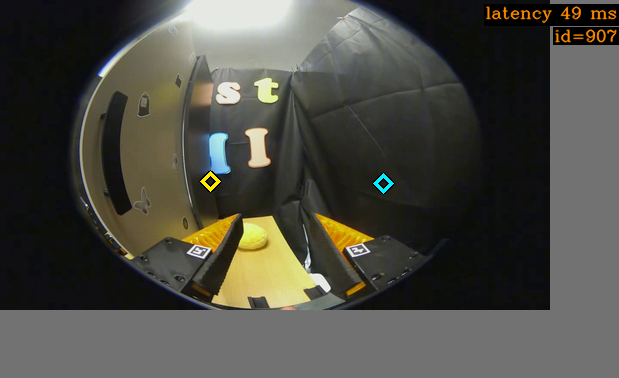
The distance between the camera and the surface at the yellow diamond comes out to 608 mm.
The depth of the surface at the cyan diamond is 343 mm.
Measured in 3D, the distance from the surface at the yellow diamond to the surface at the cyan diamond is 724 mm.
